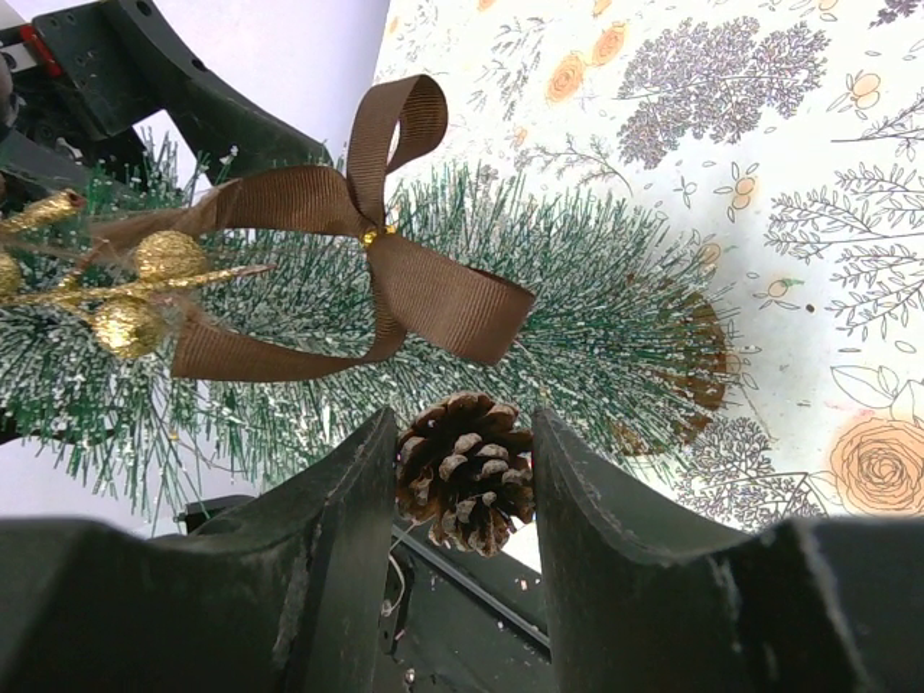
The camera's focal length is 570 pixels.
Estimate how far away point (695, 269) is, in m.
0.295
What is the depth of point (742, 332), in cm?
26.9
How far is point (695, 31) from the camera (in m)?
0.323
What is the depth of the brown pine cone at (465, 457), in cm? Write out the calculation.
True span ≈ 3.9 cm
Endpoints: (465, 391), (465, 550)
Apparent span = 550 − 391 = 159 px
Distance from the camera = focal length × true span ÷ apparent span = 570 × 3.9 ÷ 159 = 14.0 cm
